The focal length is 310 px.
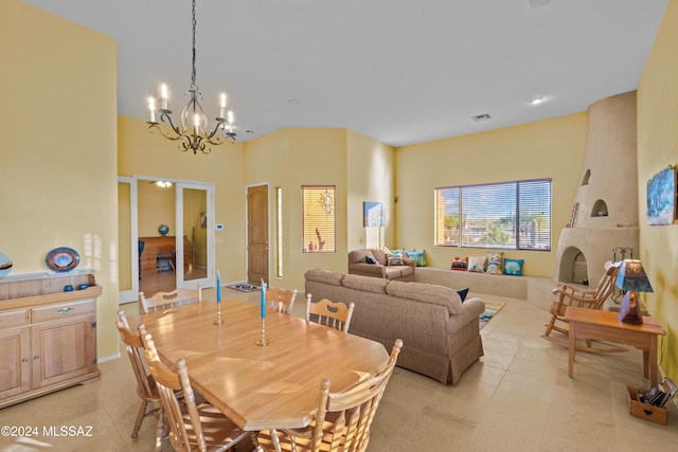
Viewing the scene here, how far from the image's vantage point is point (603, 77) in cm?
437

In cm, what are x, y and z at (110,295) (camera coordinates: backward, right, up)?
(-338, -250, -77)

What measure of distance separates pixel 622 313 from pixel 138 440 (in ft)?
13.3

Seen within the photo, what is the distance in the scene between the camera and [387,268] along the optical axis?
641cm

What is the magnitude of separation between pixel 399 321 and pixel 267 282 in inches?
174

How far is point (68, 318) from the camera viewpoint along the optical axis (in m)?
2.81

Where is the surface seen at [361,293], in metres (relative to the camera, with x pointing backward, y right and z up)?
(-3.39, 0.25, -0.75)

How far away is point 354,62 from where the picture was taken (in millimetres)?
3941

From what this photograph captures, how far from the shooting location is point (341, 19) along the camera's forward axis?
10.2 feet

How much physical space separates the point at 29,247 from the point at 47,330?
83 centimetres

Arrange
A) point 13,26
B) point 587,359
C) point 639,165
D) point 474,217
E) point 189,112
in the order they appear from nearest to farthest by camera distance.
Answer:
point 13,26 < point 587,359 < point 639,165 < point 189,112 < point 474,217

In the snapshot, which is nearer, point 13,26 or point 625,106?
point 13,26

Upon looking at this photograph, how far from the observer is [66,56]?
3084mm

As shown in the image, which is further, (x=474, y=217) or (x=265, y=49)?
(x=474, y=217)

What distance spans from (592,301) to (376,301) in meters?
2.58

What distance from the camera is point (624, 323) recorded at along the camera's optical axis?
2.71 metres

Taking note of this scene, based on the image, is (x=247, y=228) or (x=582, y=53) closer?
(x=582, y=53)

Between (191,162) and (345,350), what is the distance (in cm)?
609

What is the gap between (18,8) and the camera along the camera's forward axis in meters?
2.83

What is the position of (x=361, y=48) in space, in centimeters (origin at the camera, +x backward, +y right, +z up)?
(-361, 27, 209)

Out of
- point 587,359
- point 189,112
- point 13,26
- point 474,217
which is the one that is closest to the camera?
point 13,26

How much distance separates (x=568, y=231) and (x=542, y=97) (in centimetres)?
227

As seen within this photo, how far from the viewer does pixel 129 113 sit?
18.2 feet
